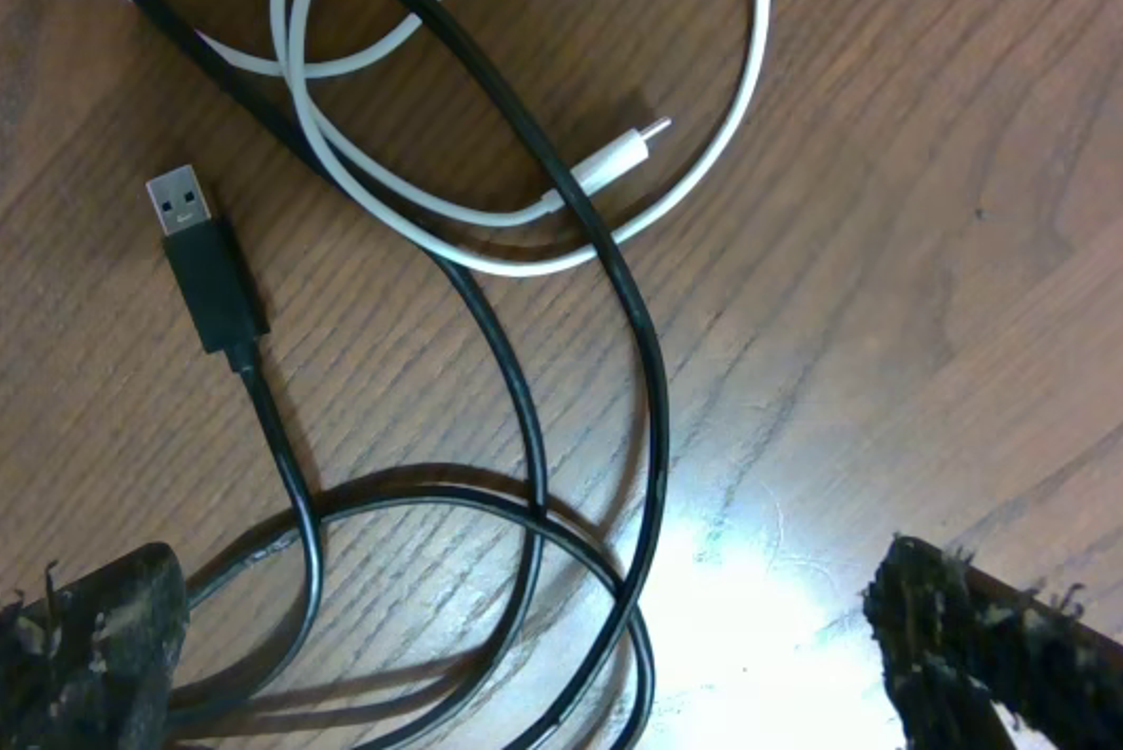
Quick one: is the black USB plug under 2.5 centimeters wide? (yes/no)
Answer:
yes
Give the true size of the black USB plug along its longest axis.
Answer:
I'd put the black USB plug at 4.5 centimeters.
